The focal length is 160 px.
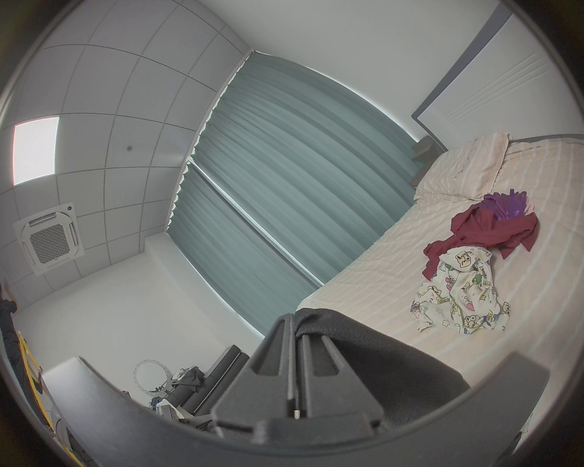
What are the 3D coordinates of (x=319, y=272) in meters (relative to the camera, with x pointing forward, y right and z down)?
(1.779, 0.326, 0.445)

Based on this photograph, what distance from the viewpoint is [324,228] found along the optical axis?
1.633 meters

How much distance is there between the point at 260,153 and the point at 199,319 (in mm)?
2618

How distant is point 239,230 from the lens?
2000mm

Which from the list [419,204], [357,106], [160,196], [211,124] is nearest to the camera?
[419,204]

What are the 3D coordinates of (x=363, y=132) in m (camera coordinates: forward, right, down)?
(1.268, 0.689, -0.966)

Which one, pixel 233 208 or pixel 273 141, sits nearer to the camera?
pixel 273 141

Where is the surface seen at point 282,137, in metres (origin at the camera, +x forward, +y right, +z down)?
(1.525, -0.096, -1.024)

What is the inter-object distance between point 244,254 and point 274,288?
0.614m

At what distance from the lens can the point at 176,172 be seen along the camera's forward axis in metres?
2.018

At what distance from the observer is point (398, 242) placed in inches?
34.25

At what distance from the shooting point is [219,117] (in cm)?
168.8

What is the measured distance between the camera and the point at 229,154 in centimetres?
178.0

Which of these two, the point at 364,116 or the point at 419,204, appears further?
the point at 364,116

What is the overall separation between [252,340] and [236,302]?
70.8 cm

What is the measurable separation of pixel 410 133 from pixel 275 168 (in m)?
1.419

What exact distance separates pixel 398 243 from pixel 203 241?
98.47 inches

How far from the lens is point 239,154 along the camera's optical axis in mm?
1736

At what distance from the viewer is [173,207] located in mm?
2402

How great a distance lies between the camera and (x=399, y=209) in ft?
4.392

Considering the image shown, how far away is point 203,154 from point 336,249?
2.180m

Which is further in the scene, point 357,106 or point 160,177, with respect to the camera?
point 160,177

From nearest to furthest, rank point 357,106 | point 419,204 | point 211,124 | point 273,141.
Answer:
point 419,204
point 357,106
point 273,141
point 211,124
